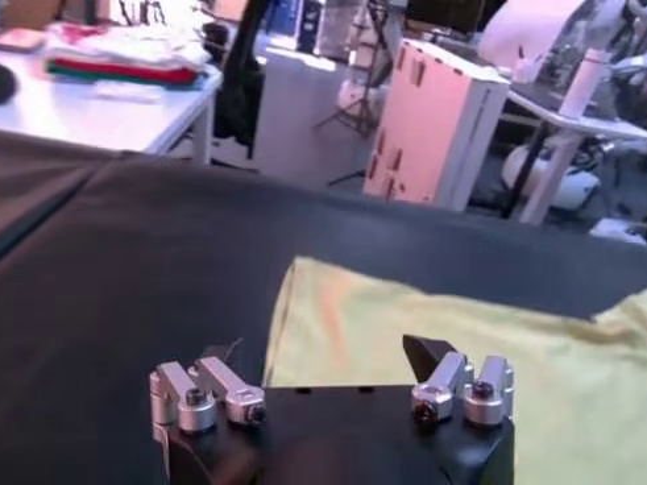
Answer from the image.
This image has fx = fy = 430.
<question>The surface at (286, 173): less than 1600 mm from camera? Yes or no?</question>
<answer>no</answer>
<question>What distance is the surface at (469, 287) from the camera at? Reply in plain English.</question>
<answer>The depth of the surface at (469, 287) is 467 mm.</answer>
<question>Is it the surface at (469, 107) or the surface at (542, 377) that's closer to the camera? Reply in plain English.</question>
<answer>Of the surface at (469, 107) and the surface at (542, 377), the shallower in depth is the surface at (542, 377).</answer>
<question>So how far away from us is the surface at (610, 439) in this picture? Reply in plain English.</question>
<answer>Looking through the camera, the surface at (610, 439) is about 330 mm away.</answer>
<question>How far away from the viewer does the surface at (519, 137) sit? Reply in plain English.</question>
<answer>The z-distance from the camera to the surface at (519, 137) is 3826 mm.</answer>
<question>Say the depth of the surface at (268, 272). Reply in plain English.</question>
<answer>Along the camera's viewing axis, the surface at (268, 272) is 423 mm out.</answer>
